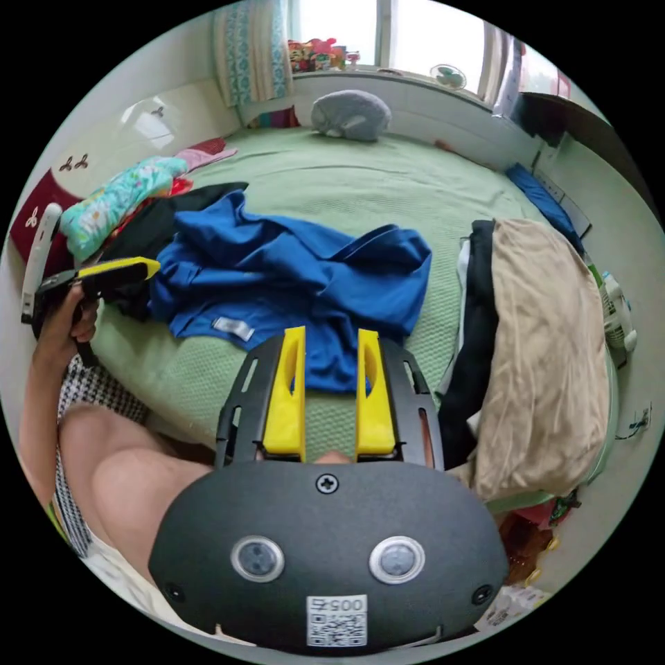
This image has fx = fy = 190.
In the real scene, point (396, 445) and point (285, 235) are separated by 281 mm, point to point.
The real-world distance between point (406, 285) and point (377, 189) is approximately 315 mm.
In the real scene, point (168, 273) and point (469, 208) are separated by 669 mm, point to point.
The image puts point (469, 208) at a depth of 360 mm.
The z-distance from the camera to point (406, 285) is 230 mm.
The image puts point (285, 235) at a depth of 253 mm.
